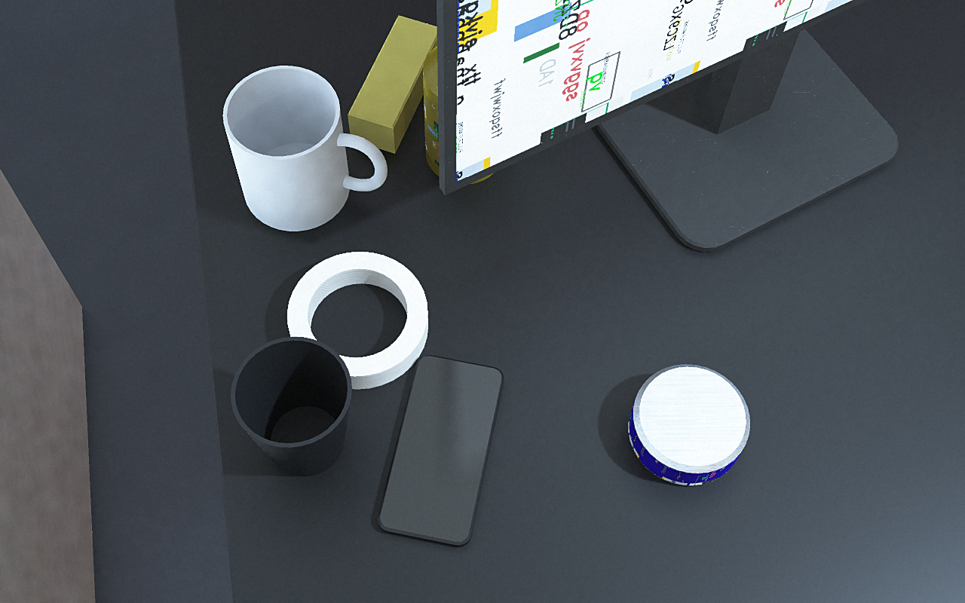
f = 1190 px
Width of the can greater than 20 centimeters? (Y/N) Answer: N
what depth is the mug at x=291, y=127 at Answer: The camera is separated from the mug at x=291, y=127 by 97.8 centimeters.
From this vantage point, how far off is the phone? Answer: Along the camera's viewing axis, the phone is 86.8 centimeters out.
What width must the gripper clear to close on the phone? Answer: The width of the phone is 6.8 centimeters.
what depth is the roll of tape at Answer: The roll of tape is at a depth of 92.5 centimeters.
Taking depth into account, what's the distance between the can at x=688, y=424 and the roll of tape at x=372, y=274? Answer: Measured point to point, the can at x=688, y=424 and the roll of tape at x=372, y=274 are 26.9 centimeters apart.
